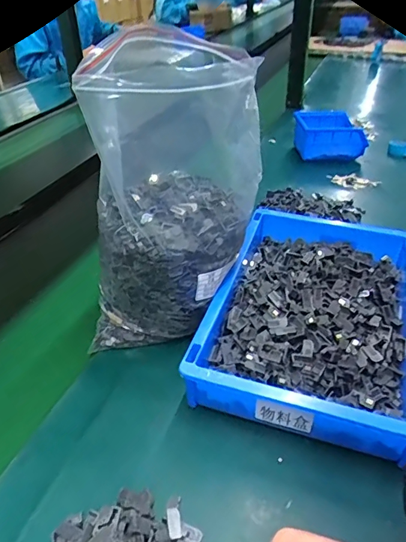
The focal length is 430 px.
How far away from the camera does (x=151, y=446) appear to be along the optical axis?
15.17 inches

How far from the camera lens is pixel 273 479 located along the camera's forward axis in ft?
1.225

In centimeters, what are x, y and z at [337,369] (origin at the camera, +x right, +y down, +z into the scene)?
(12.7, 9.2, 40.4)

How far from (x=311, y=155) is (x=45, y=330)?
67.8 cm

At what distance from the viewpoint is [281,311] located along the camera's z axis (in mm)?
469

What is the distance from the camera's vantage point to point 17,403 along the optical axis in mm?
443

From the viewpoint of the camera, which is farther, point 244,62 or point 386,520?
point 244,62

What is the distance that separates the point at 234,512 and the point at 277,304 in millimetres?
210

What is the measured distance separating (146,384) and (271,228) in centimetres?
28.4

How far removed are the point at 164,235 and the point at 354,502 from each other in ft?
0.932

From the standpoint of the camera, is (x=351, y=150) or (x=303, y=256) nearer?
(x=303, y=256)

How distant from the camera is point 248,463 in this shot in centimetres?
38.4

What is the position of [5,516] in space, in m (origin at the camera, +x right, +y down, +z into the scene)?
(-0.160, 0.198, 0.347)

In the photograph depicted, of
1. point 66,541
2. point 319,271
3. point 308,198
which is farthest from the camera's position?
point 308,198

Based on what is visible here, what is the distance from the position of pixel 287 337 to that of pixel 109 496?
0.716ft

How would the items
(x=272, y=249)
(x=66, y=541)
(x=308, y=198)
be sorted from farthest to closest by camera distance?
(x=308, y=198) > (x=272, y=249) > (x=66, y=541)

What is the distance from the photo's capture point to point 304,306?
0.468 m

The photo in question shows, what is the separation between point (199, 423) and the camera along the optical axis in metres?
0.411

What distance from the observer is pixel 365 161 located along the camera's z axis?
89.5 centimetres

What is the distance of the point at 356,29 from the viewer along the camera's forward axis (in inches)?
90.61

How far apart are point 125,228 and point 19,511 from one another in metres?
0.255

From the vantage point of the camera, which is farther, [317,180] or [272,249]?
[317,180]

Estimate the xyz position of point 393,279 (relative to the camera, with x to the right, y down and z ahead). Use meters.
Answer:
(0.231, 0.011, 0.520)
